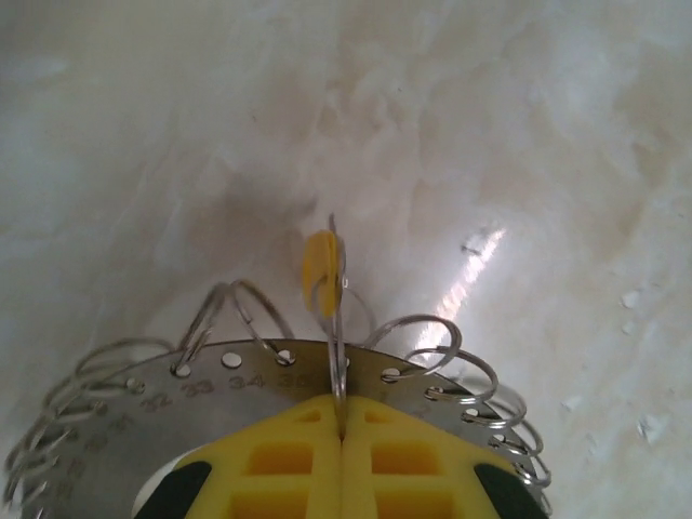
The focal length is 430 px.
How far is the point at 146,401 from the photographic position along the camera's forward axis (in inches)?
3.71

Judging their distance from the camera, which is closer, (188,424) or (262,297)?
(188,424)

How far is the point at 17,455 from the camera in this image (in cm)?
13.0

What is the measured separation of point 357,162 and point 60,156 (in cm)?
9.0

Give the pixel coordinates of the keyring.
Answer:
(321, 273)

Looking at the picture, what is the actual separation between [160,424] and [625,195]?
0.582 ft

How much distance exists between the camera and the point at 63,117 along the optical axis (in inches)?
4.86

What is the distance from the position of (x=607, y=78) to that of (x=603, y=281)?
0.08m

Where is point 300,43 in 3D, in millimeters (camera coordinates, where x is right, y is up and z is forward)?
(-12, 69, 134)

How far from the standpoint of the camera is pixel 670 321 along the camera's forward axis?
17.4 centimetres

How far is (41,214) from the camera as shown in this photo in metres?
0.12

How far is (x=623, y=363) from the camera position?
0.17 meters

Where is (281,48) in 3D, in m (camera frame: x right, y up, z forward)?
(-0.018, 0.068, 0.133)

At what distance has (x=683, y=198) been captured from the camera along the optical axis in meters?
0.17

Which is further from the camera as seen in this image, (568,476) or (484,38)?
(568,476)

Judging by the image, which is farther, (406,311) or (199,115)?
(406,311)

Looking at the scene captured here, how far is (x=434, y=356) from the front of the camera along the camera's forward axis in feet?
0.50

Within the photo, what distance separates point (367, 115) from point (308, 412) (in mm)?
98
